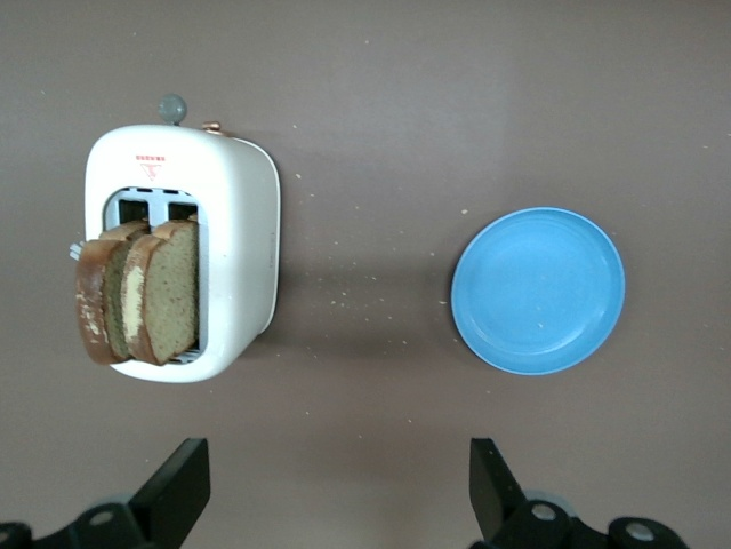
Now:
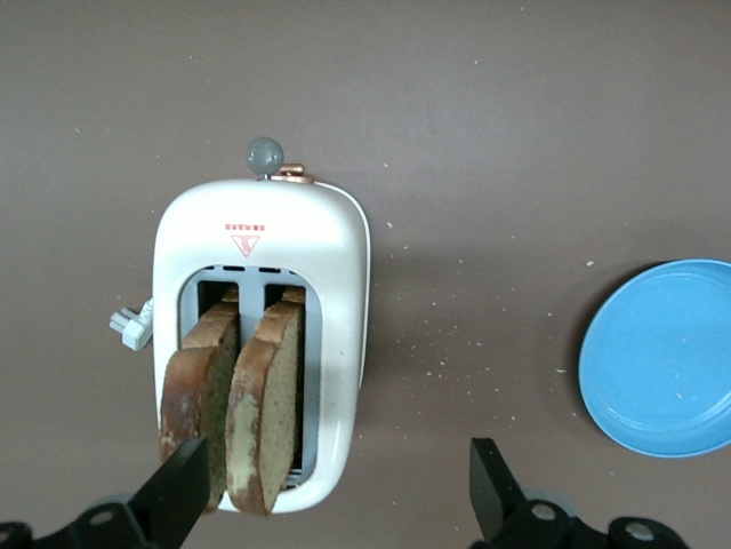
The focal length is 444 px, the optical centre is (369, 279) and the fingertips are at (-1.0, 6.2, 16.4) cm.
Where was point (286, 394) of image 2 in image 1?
[179, 282]
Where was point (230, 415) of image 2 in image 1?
[124, 281]
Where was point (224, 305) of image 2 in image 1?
[140, 221]
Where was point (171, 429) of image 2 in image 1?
[83, 289]
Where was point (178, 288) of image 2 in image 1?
[103, 204]
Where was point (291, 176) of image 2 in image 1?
[210, 130]
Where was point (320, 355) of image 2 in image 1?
[208, 257]
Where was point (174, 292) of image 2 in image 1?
[99, 207]
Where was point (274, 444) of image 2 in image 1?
[164, 313]
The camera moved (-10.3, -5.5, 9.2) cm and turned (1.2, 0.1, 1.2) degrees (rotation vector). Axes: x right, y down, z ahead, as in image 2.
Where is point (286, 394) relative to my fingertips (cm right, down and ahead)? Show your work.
Same point in image 1: (179, 282)
Lens distortion: small
Without the rotation = (179, 282) rotated by (-1.2, -0.1, -1.2) degrees = (178, 295)
Disparity in x = 178 − 286 = -108 px
Pixels from centre = 178 − 369 = -191 px
Depth = (focal length × move right − pixels from centre × move ahead) ÷ disparity = (444 × (-10.3) − (-191) × 9.2) ÷ (-108) = (-4573.2 − (-1757.2)) ÷ (-108) = -2816 ÷ (-108) = 26.1 cm
Right of the camera = (x − centre x) × depth ÷ focal length = (286 − 369) × 26.1 ÷ 444 = -4.9 cm
Down from the camera = (y − centre y) × depth ÷ focal length = (394 − 279) × 26.1 ÷ 444 = 6.8 cm
From the fingertips = (right, down, depth) − fingertips = (-4.9, 6.8, 26.1) − (-1.0, 6.2, 16.4) = (-3.9, 0.6, 9.7) cm
Would closing now pinch that exact spot? no
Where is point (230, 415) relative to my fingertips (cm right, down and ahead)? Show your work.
Same point in image 1: (124, 281)
Lens distortion: small
Without the rotation = (124, 281) rotated by (-1.2, -0.1, -1.2) degrees = (123, 295)
Disparity in y = 295 − 415 = -120 px
Pixels from centre = 295 − 279 = 16 px
Depth = (focal length × move down − pixels from centre × move ahead) ÷ disparity = (444 × (-5.5) − 16 × 9.2) ÷ (-120) = (-2442 − 147.2) ÷ (-120) = -2589.2 ÷ (-120) = 21.6 cm
Right of the camera = (x − centre x) × depth ÷ focal length = (230 − 369) × 21.6 ÷ 444 = -6.8 cm
Down from the camera = (y − centre y) × depth ÷ focal length = (415 − 279) × 21.6 ÷ 444 = 6.6 cm
From the fingertips = (right, down, depth) − fingertips = (-6.8, 6.6, 21.6) − (-1.0, 6.2, 16.4) = (-5.8, 0.4, 5.2) cm
Would closing now pinch that exact spot? no
